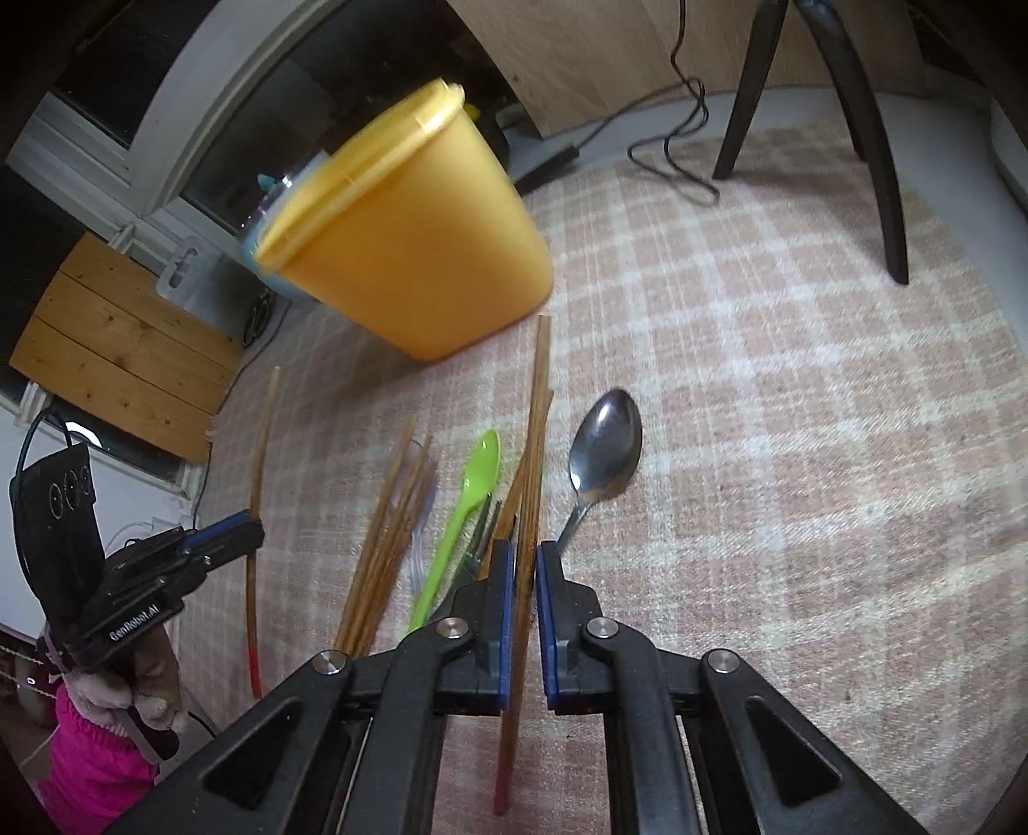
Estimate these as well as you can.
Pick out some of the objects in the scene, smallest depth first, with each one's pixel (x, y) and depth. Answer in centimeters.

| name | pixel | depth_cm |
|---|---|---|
| yellow plastic container | [413, 230] | 16.7 |
| metal spoon | [604, 454] | 17.0 |
| green plastic spoon | [480, 473] | 20.8 |

